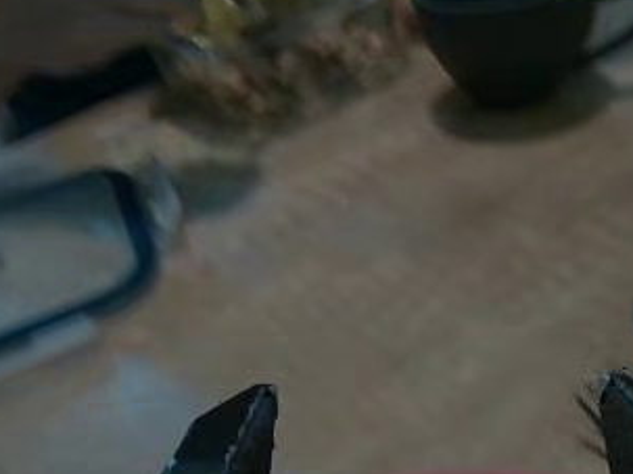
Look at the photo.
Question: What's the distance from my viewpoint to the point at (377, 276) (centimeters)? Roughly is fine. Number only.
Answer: 35

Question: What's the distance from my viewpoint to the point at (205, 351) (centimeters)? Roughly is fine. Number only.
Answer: 34

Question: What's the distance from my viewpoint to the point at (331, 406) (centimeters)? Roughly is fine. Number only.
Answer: 29

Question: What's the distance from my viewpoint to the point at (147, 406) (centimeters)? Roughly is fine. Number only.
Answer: 32

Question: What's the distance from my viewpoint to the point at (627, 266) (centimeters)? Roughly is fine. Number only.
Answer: 32

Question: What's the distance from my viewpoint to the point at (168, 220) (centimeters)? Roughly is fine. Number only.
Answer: 42

